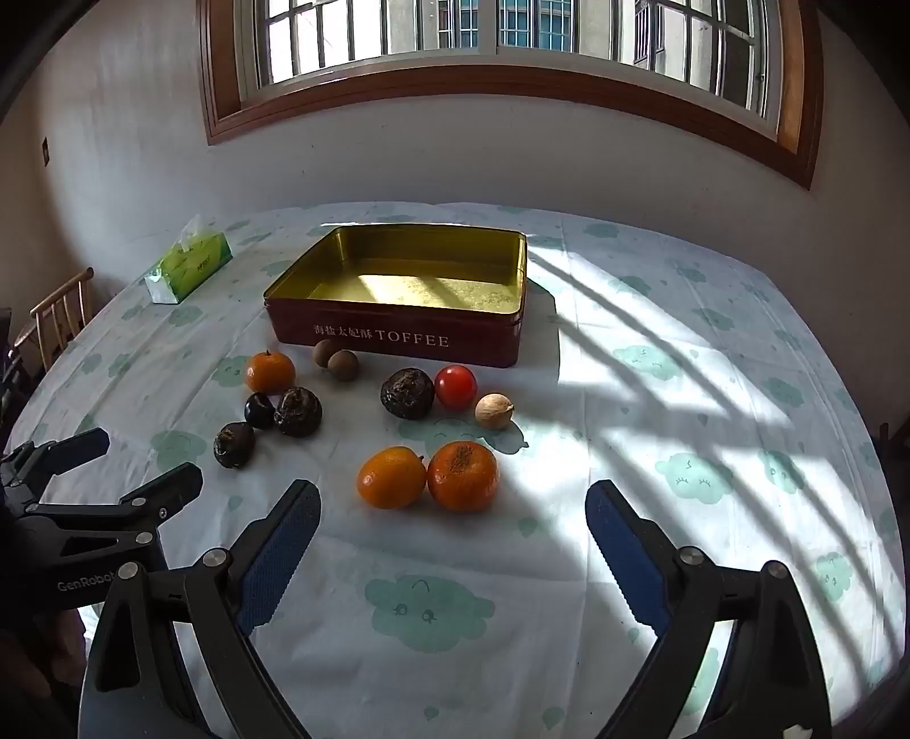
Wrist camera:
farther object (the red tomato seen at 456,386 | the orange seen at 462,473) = red tomato
